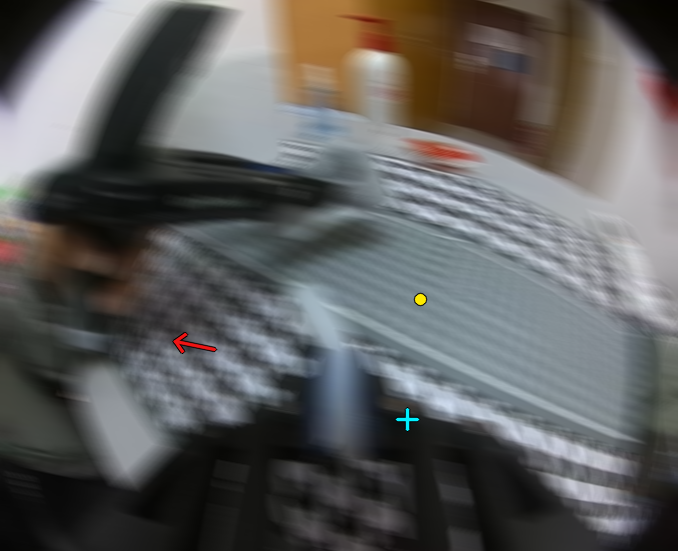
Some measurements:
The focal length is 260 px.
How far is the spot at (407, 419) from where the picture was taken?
70 mm

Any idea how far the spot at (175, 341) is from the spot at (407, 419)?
158 mm

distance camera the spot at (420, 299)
163 mm

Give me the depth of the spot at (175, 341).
152 mm

